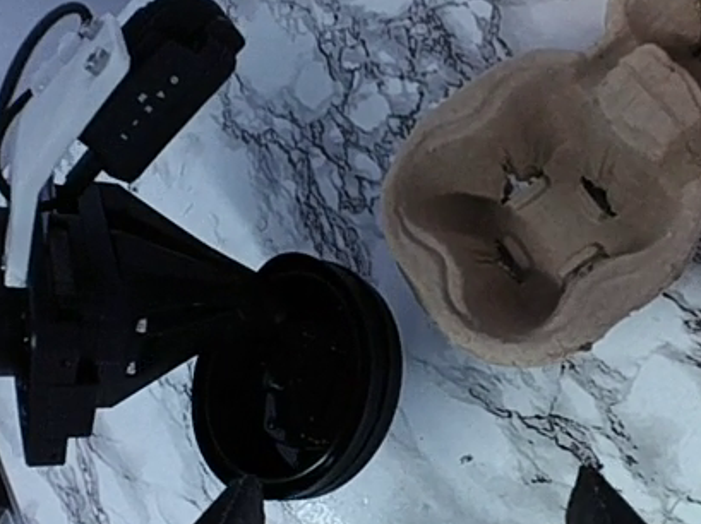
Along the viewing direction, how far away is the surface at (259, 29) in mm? 363 mm
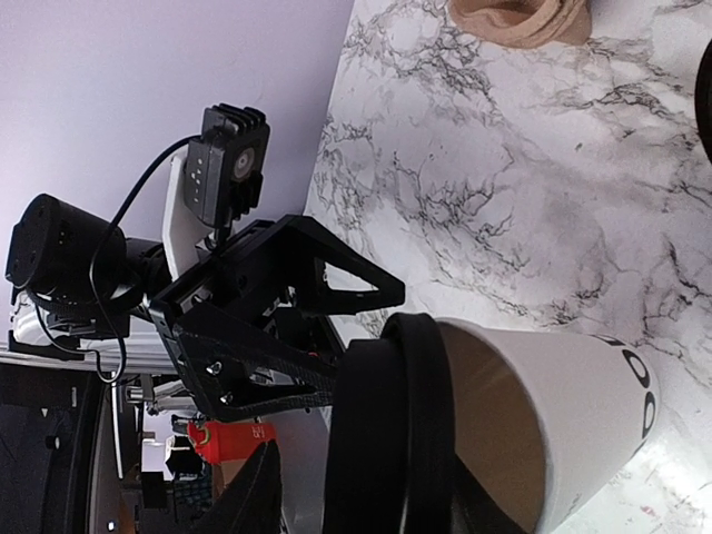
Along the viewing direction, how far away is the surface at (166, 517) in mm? 2431 mm
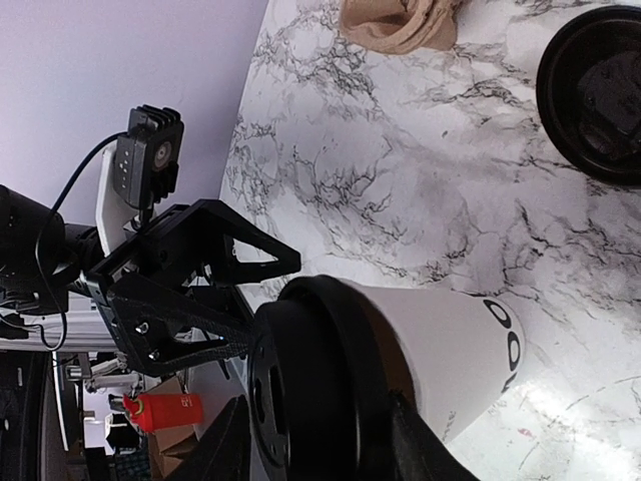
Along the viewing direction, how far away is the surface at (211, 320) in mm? 162 mm
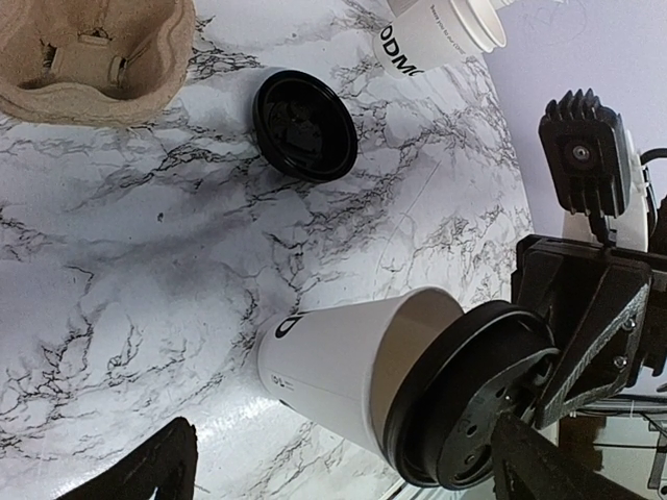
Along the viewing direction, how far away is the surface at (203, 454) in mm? 178 mm
